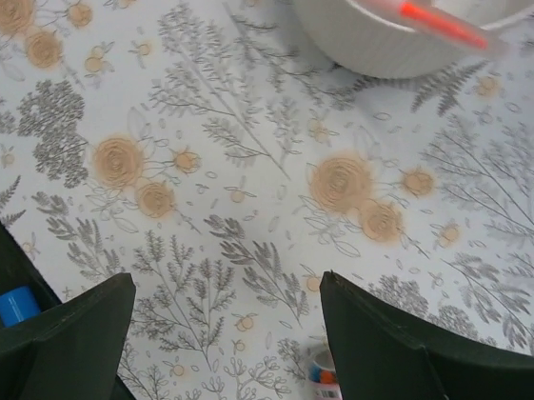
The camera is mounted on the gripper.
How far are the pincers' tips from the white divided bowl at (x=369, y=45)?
15.0cm
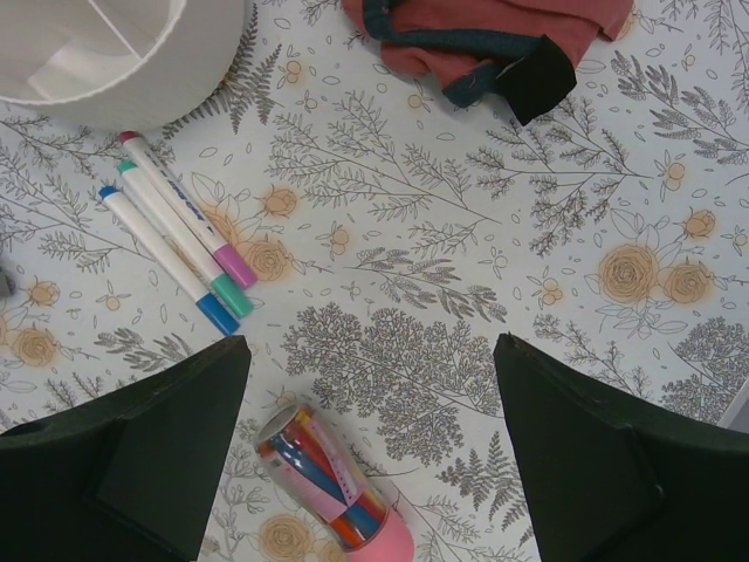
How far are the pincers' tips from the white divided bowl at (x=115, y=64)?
24.3cm
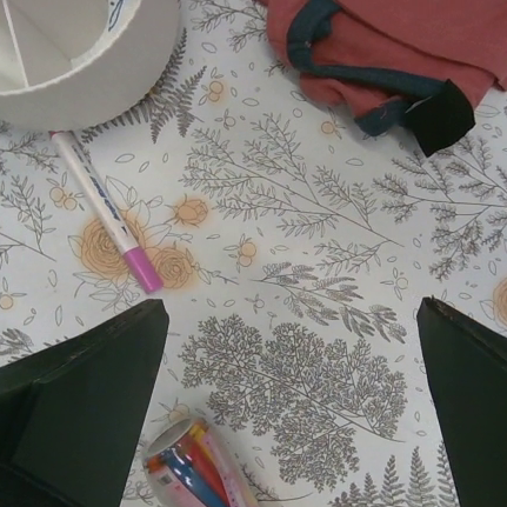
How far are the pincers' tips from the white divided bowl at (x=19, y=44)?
19.7cm
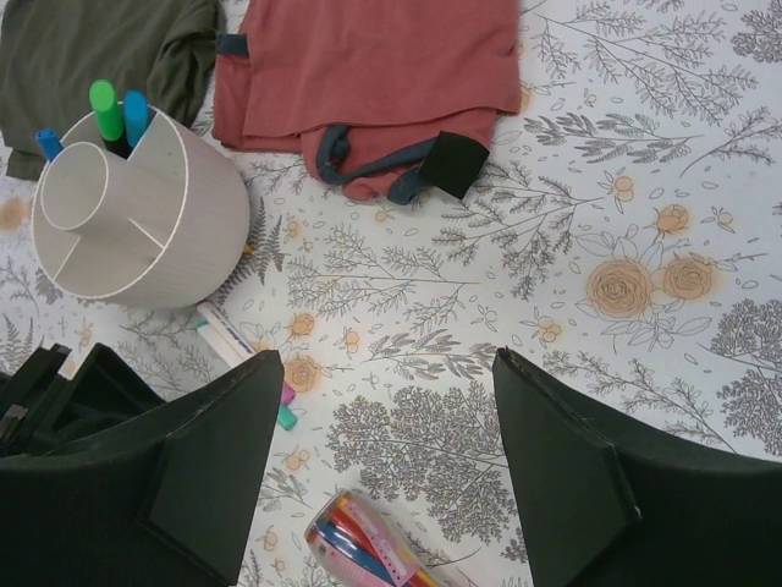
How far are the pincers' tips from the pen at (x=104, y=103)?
30.2cm
